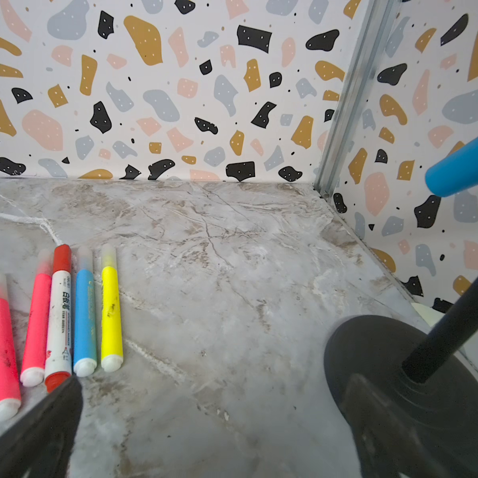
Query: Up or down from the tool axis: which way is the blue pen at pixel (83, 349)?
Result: down
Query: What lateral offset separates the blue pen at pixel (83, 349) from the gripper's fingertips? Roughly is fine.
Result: left 0.10 m
